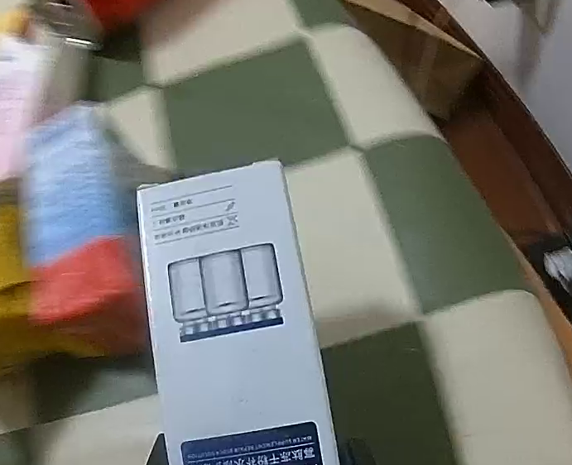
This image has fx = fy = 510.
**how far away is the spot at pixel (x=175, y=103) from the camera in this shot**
Somewhere near 23.9 cm.

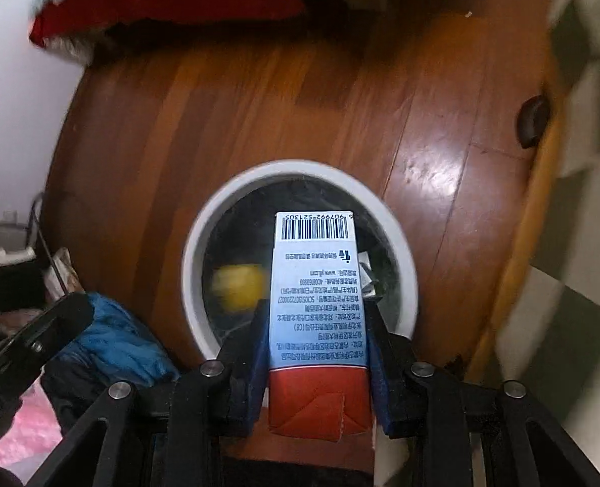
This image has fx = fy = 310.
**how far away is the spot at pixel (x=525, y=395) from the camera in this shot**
Somewhere near 6.0 cm.

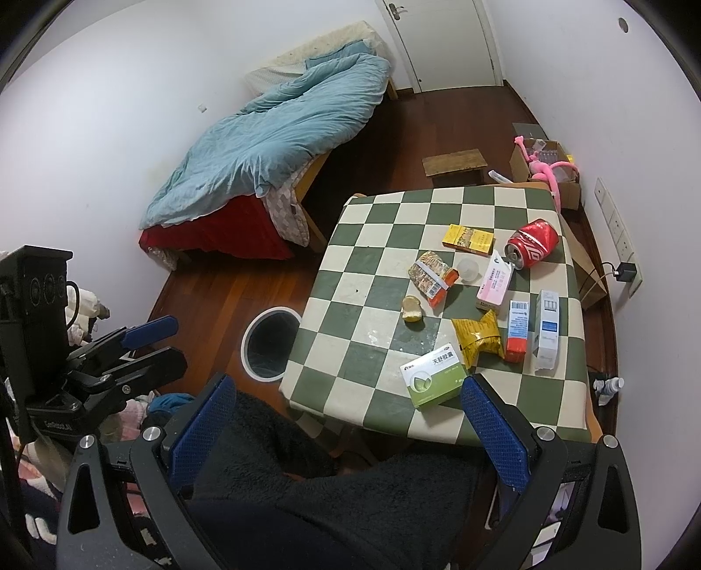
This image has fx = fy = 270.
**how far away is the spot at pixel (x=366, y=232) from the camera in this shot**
Somewhere near 65.2 cm.

